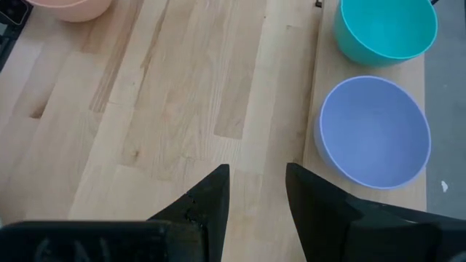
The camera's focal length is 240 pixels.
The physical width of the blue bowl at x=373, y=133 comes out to 0.145 m.
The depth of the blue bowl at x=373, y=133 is 0.351 m.
